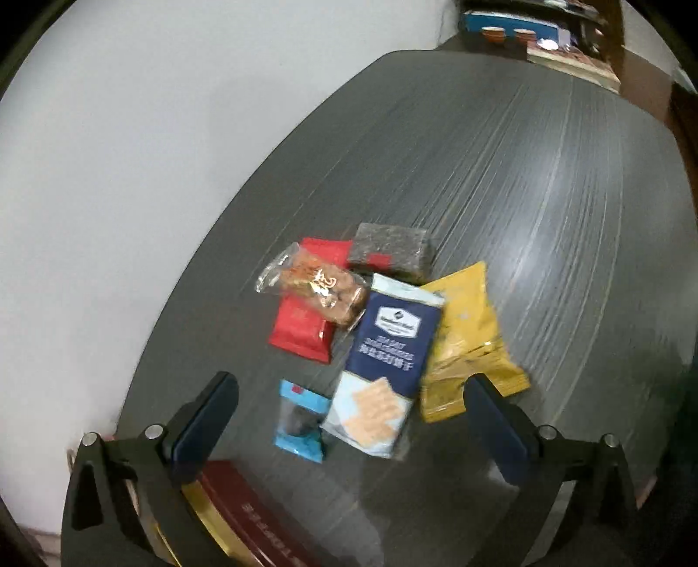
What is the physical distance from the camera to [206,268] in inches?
13.02

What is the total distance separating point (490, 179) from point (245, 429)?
329 mm

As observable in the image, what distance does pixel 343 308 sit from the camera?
0.191 metres

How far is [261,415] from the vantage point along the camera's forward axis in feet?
0.717

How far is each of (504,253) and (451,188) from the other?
0.081 metres

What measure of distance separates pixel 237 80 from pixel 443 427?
46.5 cm

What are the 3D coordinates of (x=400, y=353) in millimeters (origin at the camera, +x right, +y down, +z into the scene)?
(31, 37, 162)

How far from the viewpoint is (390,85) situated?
1.085 feet

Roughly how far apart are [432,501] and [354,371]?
114mm

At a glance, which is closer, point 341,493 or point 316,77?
point 341,493

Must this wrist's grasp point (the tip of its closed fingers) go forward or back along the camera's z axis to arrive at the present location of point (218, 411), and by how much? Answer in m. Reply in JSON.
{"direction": "back", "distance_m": 0.047}

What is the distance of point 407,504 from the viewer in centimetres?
14.6

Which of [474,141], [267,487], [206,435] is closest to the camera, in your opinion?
[206,435]

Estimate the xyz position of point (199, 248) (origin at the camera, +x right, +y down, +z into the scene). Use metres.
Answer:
(-0.229, -0.070, 0.359)

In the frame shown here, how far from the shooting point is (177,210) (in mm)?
310

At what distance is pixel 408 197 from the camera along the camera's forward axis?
9.34 inches

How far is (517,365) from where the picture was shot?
0.154 metres

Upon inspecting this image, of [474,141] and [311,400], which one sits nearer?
[311,400]

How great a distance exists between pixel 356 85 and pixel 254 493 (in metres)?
0.594

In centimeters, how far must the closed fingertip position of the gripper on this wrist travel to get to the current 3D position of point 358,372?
4.5

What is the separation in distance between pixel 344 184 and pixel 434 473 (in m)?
0.283

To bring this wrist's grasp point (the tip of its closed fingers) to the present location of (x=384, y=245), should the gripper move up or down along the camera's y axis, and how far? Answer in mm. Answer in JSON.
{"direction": "up", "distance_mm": 71}

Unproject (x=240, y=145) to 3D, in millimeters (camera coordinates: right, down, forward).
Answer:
(-163, -222, 330)

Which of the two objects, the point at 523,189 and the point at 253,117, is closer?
the point at 523,189

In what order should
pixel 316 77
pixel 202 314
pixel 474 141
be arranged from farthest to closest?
1. pixel 316 77
2. pixel 202 314
3. pixel 474 141

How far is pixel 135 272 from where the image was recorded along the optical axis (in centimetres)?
29.6

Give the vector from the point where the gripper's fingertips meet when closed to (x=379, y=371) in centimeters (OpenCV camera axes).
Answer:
(1.9, 1.4, 3.6)
